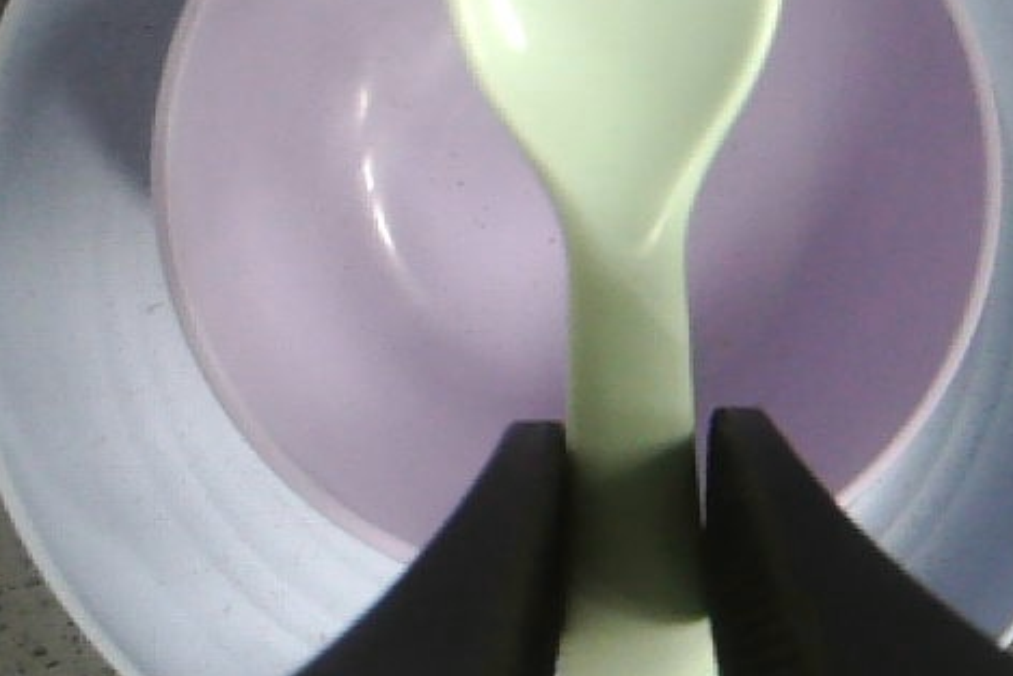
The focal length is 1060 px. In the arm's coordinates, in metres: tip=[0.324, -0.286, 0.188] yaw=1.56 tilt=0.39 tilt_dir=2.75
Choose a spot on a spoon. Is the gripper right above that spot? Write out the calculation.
Spoon: pixel (612, 26)
Where the gripper would land: (638, 480)
Gap right in the image ≈ -0.003 m
Gap up in the image ≈ 0.053 m
Image right, in the arm's axes = (cos(yaw), sin(yaw)) = (cos(1.56), sin(1.56)) = (0.011, 1.000)
Image up, in the arm's axes = (-sin(yaw), cos(yaw)) = (-1.000, 0.011)
Move = gap right × image right + gap up × image up = -0.003 × (0.011, 1.000) + 0.053 × (-1.000, 0.011) = (-0.053, -0.002) m
New position = tip + move = (0.324, -0.286) + (-0.053, -0.002) = (0.271, -0.288) m
Distance to move = √((-0.053)² + (-0.002)²) = 0.053 m
Lined up (within 0.02 m)? 0.053 ≥ 0.02, so no
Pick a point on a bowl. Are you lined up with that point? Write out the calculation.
Bowl: pixel (353, 219)
Where the gripper would land: (638, 480)
Gap right in the image ≈ -0.040 m
Gap up in the image ≈ 0.028 m
Image right, in the arm's axes = (cos(yaw), sin(yaw)) = (cos(1.56), sin(1.56)) = (0.011, 1.000)
Image up, in the arm's axes = (-sin(yaw), cos(yaw)) = (-1.000, 0.011)
Move = gap right × image right + gap up × image up = -0.040 × (0.011, 1.000) + 0.028 × (-1.000, 0.011) = (-0.028, -0.040) m
New position = tip + move = (0.324, -0.286) + (-0.028, -0.040) = (0.296, -0.326) m
Distance to move = √((-0.028)² + (-0.040)²) = 0.049 m
Lined up (within 0.02 m)? 0.049 ≥ 0.02, so no
